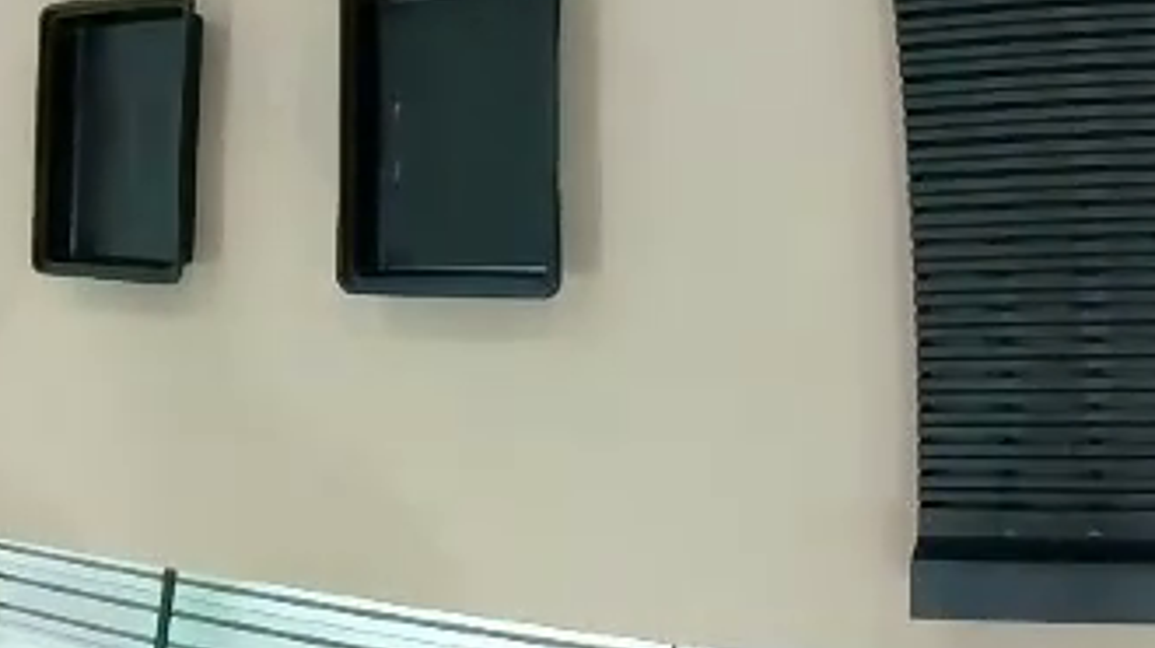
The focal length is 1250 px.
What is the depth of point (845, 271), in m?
0.611
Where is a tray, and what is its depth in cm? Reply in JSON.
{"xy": [446, 40], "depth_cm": 71.3}
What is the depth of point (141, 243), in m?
0.841
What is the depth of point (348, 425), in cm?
77.2
